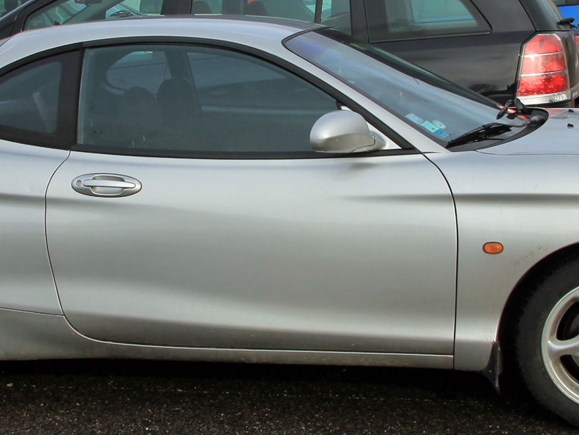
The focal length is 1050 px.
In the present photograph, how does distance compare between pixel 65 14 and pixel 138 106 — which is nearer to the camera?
pixel 138 106

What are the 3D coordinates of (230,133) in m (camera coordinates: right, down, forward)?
(-0.21, -0.30, 3.73)

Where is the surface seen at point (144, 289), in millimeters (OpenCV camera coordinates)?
(-507, 250, 3726)

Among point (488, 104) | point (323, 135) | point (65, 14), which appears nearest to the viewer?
point (323, 135)

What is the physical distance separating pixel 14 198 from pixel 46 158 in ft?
0.60

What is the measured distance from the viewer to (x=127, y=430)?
381cm

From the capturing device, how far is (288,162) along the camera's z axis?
360 cm

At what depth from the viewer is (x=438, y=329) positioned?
356cm

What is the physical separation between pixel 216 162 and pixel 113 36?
68 centimetres

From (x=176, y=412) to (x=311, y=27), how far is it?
159 cm

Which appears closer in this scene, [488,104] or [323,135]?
[323,135]

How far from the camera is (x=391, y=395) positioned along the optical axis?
13.2 feet

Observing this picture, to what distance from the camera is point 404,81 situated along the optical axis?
13.6 feet

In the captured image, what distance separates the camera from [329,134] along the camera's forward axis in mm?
3368

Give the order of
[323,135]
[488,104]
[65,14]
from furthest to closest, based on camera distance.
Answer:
[65,14], [488,104], [323,135]

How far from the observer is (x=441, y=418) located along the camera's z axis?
380 centimetres

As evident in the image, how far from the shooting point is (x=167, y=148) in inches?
148

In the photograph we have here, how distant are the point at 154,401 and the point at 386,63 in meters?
1.63

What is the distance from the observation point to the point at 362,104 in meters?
3.63

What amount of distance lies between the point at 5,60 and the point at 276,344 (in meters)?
1.50

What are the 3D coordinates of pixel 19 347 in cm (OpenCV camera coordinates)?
(-98, 47, 391)

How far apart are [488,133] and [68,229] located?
1.58 metres
